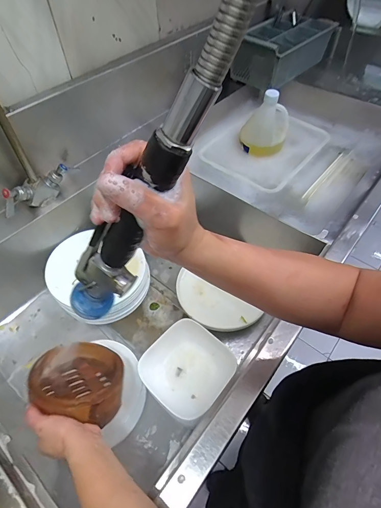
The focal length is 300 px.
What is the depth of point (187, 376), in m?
0.545
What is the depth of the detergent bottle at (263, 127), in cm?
94.5
